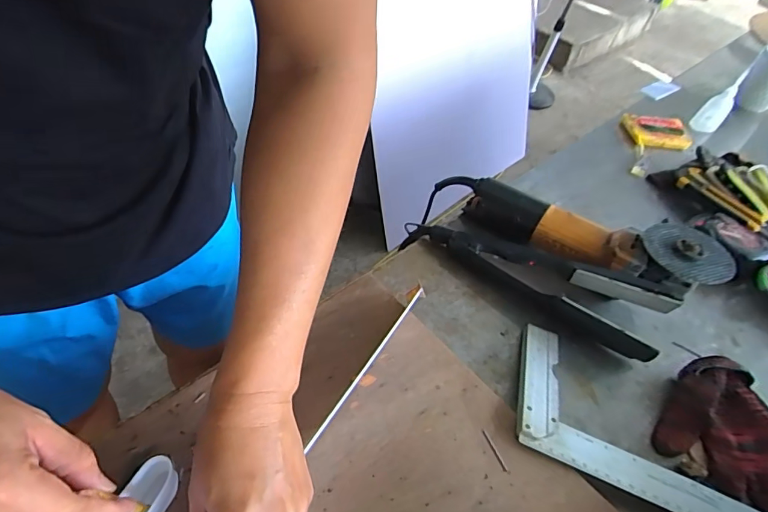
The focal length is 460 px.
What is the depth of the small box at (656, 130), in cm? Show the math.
Edge pixels: (622, 130), (690, 137)
Actual size ~ 12.0 cm
Apparent size = sqrt((690 - 622)**2 + (137 - 130)**2) = 68 px
Distance from the camera = focal length * actual size / apparent size = 460 * 12.0 / 68 = 81.2 cm
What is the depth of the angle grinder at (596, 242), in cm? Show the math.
Edge pixels: (430, 196), (737, 268)
Actual size ~ 39.0 cm
Apparent size = sqrt((737 - 430)**2 + (268 - 196)**2) = 315 px
Distance from the camera = focal length * actual size / apparent size = 460 * 39.0 / 315 = 57.0 cm
